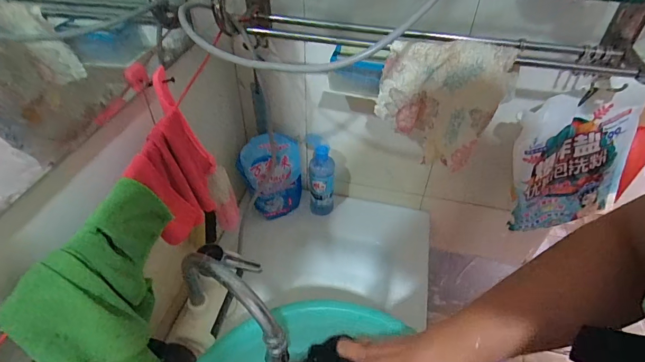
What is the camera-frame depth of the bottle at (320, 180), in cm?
76.4
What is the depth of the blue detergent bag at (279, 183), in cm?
75.2
